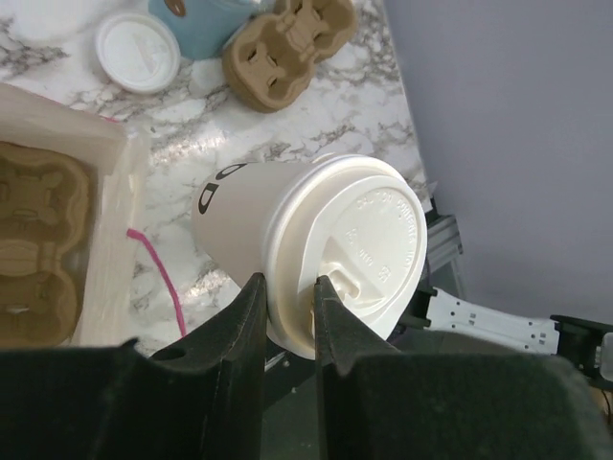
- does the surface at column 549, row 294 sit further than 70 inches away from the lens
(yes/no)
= No
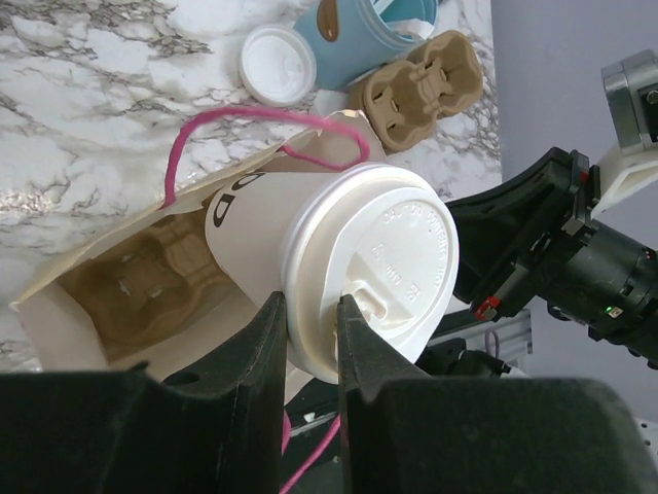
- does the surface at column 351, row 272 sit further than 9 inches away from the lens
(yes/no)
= No
